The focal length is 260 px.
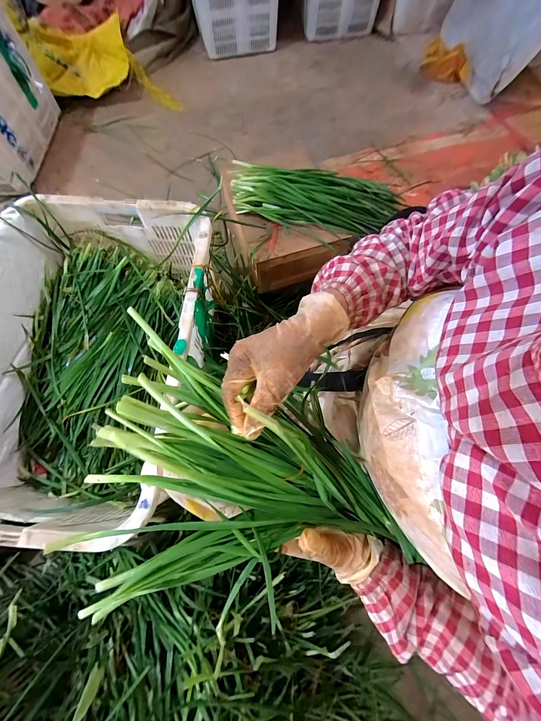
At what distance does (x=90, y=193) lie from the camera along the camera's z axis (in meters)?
1.122

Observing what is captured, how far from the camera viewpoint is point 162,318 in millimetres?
680

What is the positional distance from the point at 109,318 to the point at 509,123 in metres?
1.834

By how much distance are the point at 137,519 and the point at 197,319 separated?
35.5cm

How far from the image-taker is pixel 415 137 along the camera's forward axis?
3.764 feet

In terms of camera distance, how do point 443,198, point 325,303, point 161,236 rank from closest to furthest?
point 325,303
point 443,198
point 161,236

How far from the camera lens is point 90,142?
1233mm

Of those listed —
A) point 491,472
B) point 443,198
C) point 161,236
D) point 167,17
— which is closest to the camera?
point 491,472

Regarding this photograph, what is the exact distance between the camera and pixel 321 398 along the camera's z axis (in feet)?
1.417

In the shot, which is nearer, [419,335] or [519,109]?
[419,335]

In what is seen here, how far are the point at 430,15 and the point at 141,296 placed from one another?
2086mm

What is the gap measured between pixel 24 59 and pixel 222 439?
1.742m

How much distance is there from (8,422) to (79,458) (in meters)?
0.181

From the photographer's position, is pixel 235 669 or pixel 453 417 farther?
pixel 235 669

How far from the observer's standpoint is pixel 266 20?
1346mm

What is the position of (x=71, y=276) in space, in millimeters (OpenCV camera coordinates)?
(-491, -207, 632)

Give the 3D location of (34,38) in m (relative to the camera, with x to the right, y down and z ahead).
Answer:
(-0.994, -1.357, 1.079)

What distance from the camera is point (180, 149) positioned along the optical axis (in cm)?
114.3

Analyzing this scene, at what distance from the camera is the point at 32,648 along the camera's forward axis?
18.32 inches

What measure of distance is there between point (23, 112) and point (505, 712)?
1.927m

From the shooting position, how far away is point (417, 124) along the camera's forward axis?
117.7cm

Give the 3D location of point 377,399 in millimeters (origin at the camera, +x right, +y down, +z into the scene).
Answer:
(108, 40, 258)
